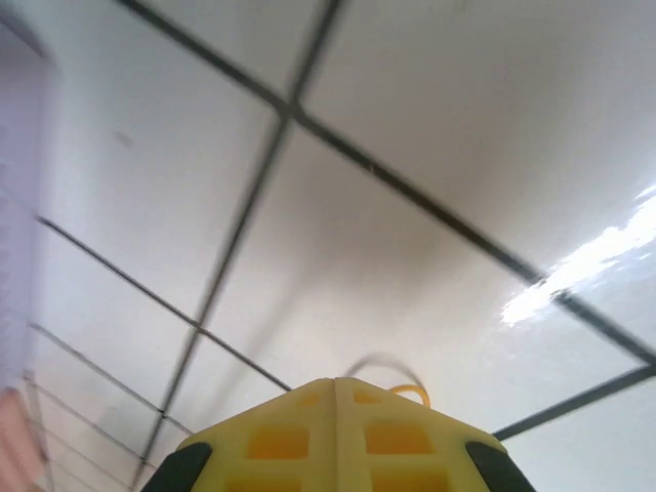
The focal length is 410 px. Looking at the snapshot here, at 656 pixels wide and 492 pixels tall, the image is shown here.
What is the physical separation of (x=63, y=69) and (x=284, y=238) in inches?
2.97

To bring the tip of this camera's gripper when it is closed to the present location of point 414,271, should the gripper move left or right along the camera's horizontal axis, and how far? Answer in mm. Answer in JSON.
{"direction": "right", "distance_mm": 20}

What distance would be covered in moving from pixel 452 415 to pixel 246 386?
8.4 centimetres

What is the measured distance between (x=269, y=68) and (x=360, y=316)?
0.228 ft

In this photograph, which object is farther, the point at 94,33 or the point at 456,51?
the point at 94,33

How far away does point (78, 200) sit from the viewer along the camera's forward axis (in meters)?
0.14

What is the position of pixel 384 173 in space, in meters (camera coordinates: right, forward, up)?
(0.013, 0.089, 0.017)

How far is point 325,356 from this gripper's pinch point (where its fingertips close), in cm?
4.2

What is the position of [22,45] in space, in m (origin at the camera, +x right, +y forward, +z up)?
(-0.078, 0.102, 0.052)

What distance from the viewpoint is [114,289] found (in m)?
0.17

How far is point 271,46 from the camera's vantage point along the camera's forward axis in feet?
0.27

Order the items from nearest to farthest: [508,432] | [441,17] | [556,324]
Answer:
1. [441,17]
2. [556,324]
3. [508,432]

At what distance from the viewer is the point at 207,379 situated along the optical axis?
178 mm

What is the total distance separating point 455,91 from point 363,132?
20 millimetres

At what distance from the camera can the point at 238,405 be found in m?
0.18

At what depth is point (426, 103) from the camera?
0.08m

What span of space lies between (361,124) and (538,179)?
0.04 metres

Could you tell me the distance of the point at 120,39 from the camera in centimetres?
9.6

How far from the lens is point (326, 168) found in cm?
9.4

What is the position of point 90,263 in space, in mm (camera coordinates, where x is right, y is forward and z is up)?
(-95, 161, -5)

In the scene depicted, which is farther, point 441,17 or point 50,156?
point 50,156

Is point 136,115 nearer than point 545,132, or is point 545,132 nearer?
point 545,132

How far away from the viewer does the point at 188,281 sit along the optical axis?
142 millimetres

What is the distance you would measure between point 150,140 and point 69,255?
84mm

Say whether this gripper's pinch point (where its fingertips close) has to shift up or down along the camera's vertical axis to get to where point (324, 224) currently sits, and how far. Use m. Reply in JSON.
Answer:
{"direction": "up", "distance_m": 0.041}

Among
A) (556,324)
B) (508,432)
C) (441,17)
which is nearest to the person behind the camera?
(441,17)

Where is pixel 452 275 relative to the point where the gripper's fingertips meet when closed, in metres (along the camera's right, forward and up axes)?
(0.028, 0.004, 0.028)
